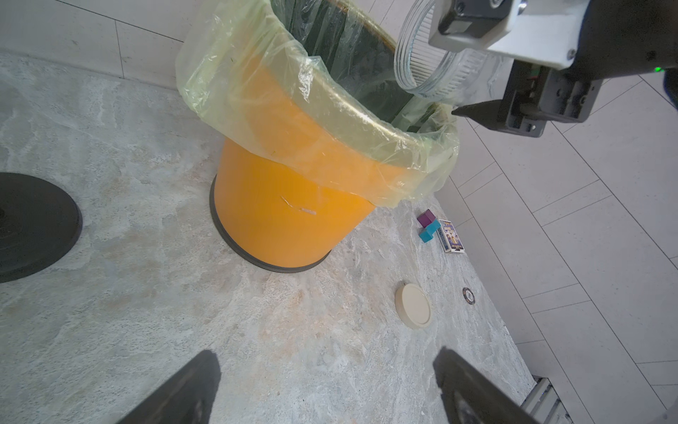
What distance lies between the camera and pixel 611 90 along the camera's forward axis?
48.6 centimetres

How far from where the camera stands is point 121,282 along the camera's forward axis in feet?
0.879

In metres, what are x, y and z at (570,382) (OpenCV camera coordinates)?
(0.571, 0.355, 0.559)

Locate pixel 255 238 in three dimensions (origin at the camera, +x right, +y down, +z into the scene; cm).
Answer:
(-9.8, 2.1, 31.4)

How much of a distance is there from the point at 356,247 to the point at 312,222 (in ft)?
0.712

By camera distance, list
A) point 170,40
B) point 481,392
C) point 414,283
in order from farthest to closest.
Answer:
point 414,283 > point 170,40 > point 481,392

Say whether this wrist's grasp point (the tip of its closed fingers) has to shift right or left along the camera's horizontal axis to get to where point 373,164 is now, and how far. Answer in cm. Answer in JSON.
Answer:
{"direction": "right", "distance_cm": 3.6}

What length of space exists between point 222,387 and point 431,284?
0.439 m

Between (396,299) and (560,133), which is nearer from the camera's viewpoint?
(396,299)

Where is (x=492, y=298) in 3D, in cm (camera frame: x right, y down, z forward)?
(46.6, 20.4, 67.7)

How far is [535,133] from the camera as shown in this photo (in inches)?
8.62

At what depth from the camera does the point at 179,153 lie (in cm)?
37.7

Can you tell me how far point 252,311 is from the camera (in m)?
0.321

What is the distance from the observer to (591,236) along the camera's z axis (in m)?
0.521

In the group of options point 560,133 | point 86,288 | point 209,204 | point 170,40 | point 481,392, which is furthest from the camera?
point 560,133

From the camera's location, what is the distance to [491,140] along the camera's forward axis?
66.3 cm

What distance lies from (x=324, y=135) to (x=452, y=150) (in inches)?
5.06

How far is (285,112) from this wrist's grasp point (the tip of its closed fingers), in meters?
0.155

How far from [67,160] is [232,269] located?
0.239 m

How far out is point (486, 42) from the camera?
0.163 m

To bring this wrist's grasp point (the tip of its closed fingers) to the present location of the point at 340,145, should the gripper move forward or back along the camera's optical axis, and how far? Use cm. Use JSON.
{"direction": "forward", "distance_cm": 9.1}

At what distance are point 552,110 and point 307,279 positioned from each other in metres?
0.336

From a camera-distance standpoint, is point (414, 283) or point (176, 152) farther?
point (414, 283)

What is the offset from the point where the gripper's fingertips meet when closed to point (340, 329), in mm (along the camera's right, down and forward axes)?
(16, 107, 277)

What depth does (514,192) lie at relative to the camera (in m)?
0.627

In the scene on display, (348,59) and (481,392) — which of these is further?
(348,59)

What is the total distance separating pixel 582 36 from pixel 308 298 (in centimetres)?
37.4
